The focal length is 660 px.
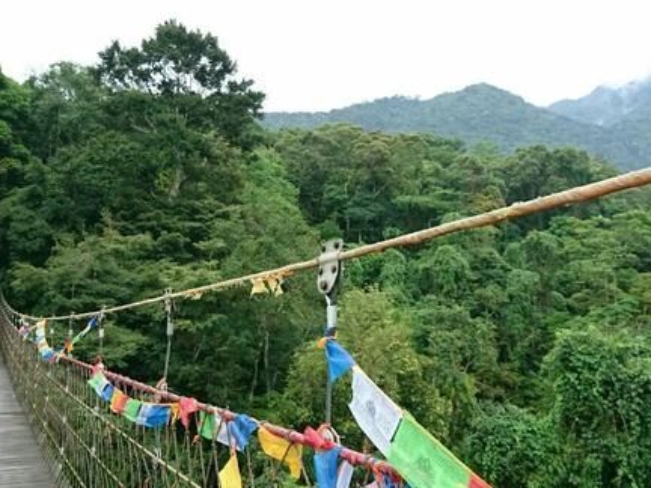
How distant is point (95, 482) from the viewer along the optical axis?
397 cm

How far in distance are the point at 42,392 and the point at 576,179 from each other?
85.6 ft

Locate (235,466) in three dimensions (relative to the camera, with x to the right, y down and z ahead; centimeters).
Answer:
(-24, 59, 175)

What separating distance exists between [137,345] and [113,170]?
603 centimetres

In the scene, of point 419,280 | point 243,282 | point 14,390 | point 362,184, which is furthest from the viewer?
point 362,184

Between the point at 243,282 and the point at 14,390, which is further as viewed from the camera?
the point at 14,390

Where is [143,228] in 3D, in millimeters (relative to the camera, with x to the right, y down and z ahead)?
(-3884, -338, 14087)

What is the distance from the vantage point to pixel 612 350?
9396mm

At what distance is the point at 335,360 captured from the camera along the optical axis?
4.77 feet

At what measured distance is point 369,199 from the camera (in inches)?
954

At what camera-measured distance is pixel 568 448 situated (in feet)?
30.3

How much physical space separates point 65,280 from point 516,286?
1163 centimetres

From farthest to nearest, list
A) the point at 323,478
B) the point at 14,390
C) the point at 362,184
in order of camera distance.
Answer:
the point at 362,184 > the point at 14,390 > the point at 323,478

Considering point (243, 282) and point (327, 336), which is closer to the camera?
point (327, 336)

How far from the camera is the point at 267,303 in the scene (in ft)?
38.5

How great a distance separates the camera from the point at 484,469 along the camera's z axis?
1050 centimetres

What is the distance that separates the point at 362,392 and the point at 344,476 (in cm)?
21

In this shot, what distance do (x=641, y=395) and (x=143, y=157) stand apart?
10985 mm

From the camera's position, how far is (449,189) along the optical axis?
25890 mm

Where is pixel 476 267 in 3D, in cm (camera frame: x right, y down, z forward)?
(437, 67, 1921)

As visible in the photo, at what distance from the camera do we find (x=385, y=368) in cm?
1078

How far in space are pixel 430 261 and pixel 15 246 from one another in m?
10.2

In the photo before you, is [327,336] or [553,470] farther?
[553,470]
